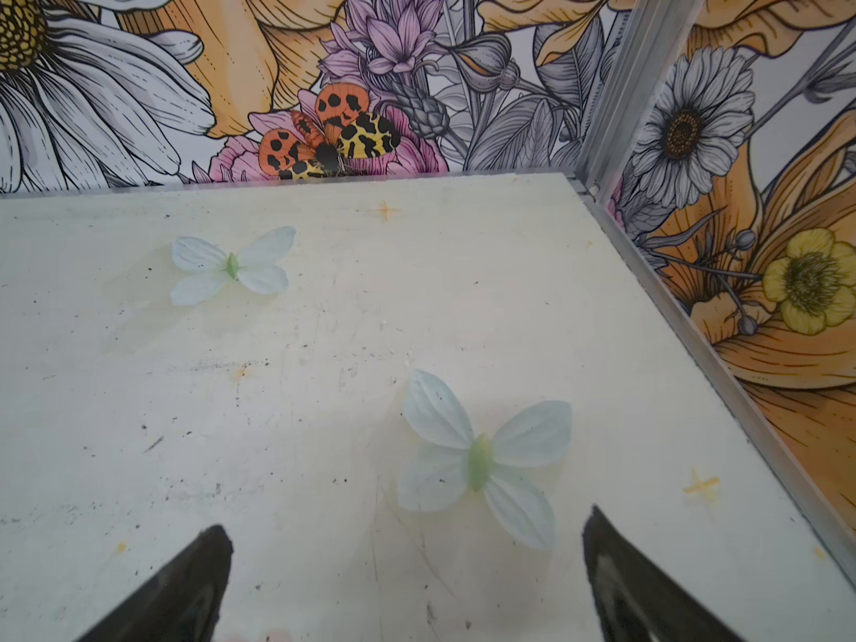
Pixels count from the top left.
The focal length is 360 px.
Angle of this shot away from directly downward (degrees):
41
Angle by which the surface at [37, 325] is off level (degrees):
0
